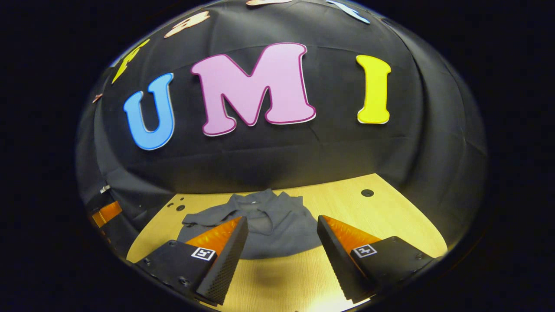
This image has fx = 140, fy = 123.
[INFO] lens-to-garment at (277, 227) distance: 36.6 centimeters
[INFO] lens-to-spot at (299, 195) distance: 53.3 centimeters
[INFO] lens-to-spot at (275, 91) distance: 35.4 centimeters
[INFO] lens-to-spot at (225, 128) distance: 40.6 centimeters
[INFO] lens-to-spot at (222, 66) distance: 29.5 centimeters
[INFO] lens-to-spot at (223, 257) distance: 6.7 centimeters
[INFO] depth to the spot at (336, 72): 32.0 centimeters
